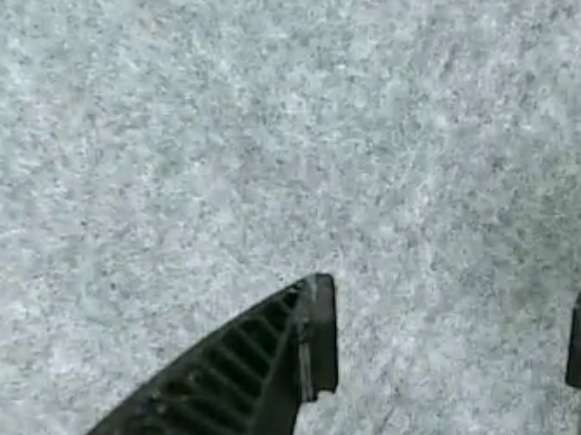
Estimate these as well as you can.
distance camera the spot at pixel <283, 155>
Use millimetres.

~184 millimetres

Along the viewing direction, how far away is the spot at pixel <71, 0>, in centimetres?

~18.6 centimetres

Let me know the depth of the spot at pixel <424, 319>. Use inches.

~7.3 inches

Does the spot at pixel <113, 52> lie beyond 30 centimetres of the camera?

nope

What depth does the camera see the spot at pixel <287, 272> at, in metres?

~0.188 metres

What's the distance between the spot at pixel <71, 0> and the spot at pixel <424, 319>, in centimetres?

~11.1 centimetres

